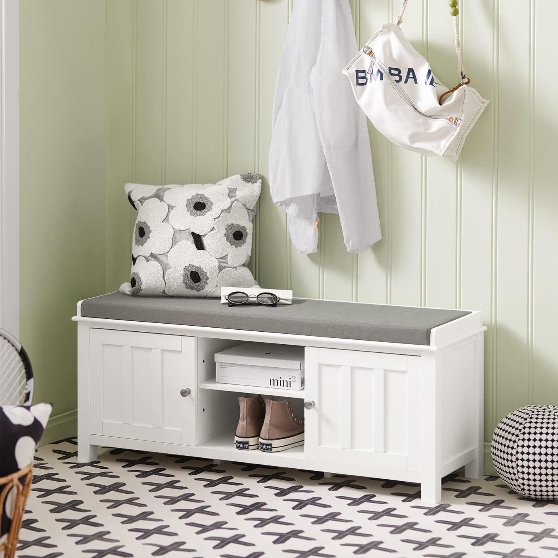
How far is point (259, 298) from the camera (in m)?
5.154
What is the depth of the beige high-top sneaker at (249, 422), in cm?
502.8
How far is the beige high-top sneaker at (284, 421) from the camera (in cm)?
497.4
